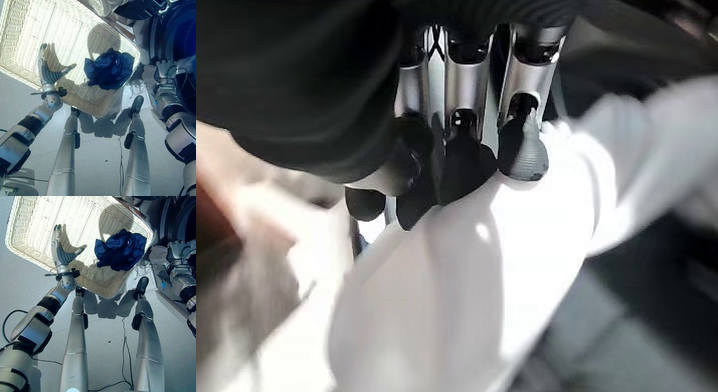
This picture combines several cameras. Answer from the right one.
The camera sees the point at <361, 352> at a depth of 10cm.
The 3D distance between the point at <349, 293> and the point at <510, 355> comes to 6cm.
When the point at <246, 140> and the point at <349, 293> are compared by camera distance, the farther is the point at <349, 293>.
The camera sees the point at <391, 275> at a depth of 11cm.
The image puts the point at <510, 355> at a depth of 11cm.
